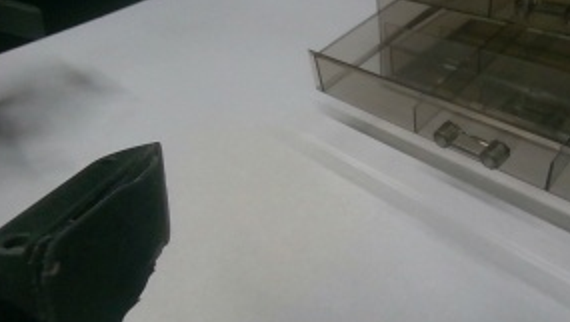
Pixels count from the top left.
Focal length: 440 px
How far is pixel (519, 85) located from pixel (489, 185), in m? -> about 0.063 m
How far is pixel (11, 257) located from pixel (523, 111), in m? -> about 0.255 m
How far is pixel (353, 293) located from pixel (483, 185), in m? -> about 0.098 m
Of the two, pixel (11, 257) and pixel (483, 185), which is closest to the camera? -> pixel (11, 257)
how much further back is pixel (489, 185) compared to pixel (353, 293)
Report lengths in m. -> about 0.031 m
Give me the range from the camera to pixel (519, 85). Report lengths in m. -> about 0.240 m
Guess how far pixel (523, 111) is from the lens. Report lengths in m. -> about 0.241 m
